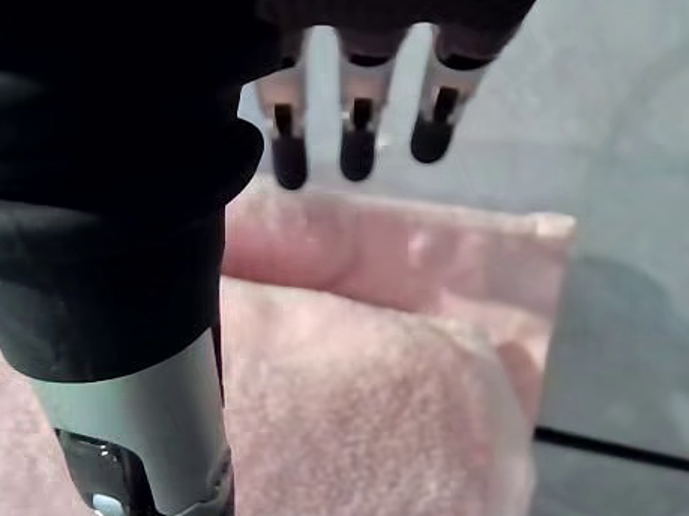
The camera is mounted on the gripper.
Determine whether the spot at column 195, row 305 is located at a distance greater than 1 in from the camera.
Yep
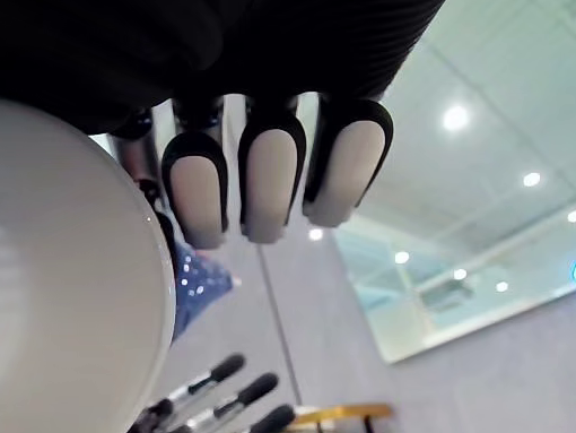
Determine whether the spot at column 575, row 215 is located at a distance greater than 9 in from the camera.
Yep
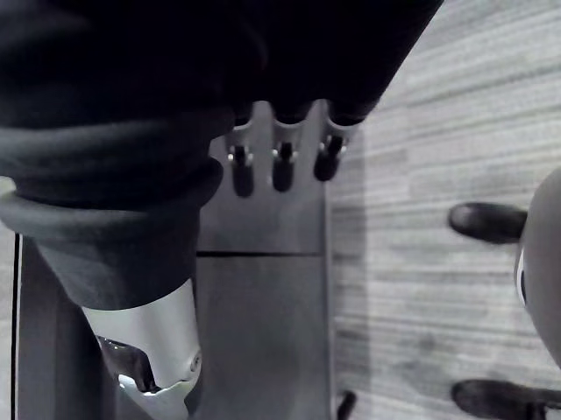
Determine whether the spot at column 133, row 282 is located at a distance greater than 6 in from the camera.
Nope
